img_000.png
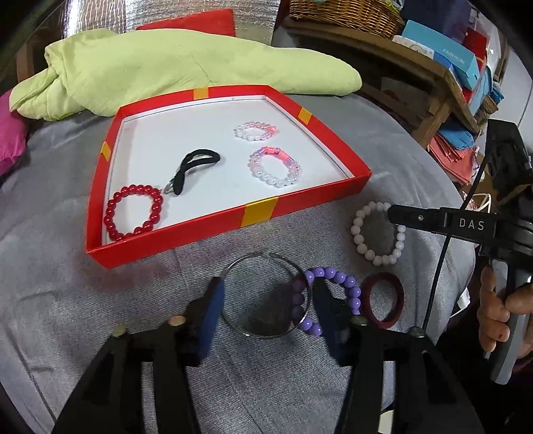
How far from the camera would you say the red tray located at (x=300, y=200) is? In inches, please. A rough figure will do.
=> roughly 7 inches
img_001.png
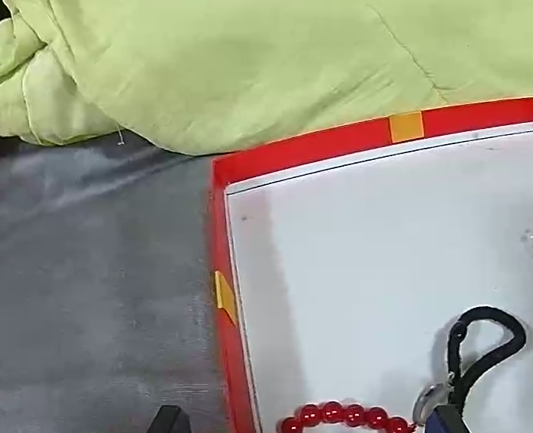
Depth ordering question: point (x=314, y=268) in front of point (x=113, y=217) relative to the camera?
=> yes
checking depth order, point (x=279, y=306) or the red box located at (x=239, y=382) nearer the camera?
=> the red box located at (x=239, y=382)
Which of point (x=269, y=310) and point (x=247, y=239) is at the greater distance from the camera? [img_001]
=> point (x=247, y=239)
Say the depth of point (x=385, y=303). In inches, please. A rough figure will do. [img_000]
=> roughly 6 inches
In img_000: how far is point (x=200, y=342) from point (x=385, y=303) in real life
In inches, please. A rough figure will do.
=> roughly 6 inches
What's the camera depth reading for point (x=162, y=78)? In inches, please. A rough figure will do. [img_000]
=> roughly 10 inches
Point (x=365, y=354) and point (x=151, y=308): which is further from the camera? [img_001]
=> point (x=151, y=308)
